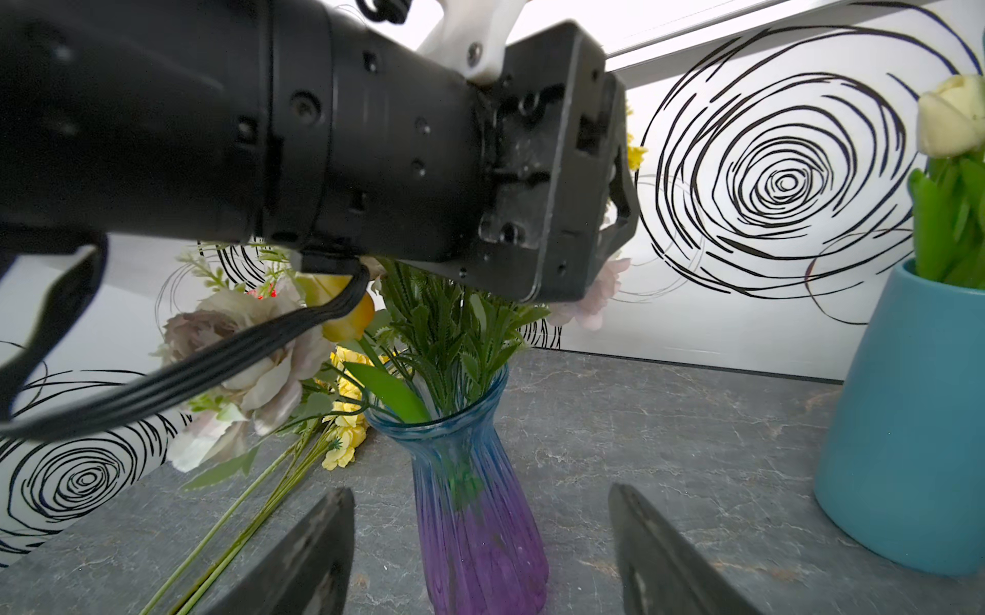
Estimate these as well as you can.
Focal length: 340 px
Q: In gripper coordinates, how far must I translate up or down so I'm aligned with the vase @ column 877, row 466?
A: 131mm down
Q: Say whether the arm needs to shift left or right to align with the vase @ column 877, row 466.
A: Right
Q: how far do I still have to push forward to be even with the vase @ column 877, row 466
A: About 123mm
